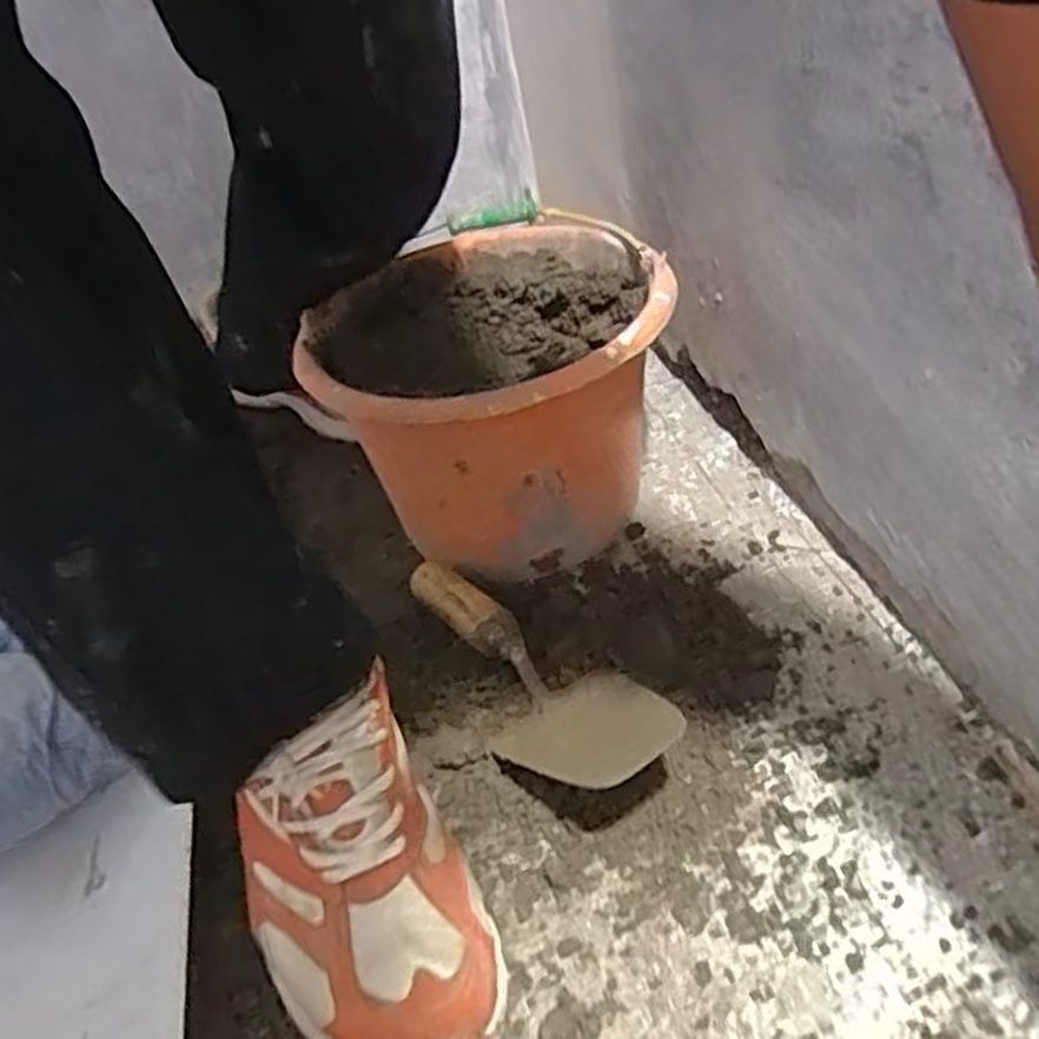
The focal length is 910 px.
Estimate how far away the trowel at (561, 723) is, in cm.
57.7
